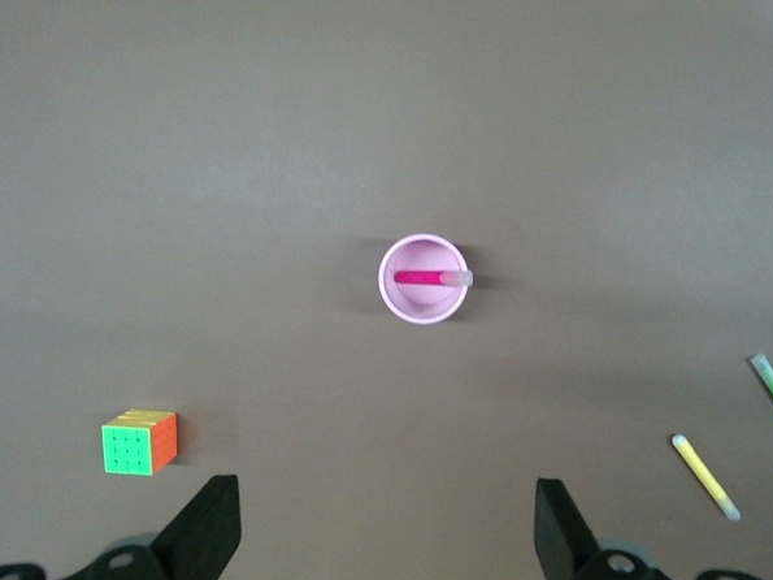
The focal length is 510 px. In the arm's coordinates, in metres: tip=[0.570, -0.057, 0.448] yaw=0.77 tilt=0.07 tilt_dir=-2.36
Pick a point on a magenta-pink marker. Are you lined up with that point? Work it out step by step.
Magenta-pink marker: at (434, 278)
Where the gripper would land: (437, 335)
Offset right in the image ~ 0.001 m
Offset up in the image ~ 0.069 m
Image right, in the arm's axes = (cos(yaw), sin(yaw)) = (cos(0.77), sin(0.77)) = (0.718, 0.696)
Image up, in the arm's axes = (-sin(yaw), cos(yaw)) = (-0.696, 0.718)
Move = offset right * image right + offset up * image up = 0.001 * (0.718, 0.696) + 0.069 * (-0.696, 0.718) = (-0.047, 0.050) m
New position = tip + move = (0.570, -0.057) + (-0.047, 0.050) = (0.523, -0.007) m
Length of the move = sqrt((-0.047)**2 + 0.050**2) = 0.069 m
Lined up (within 0.02 m)? 0.069 >= 0.02, so no
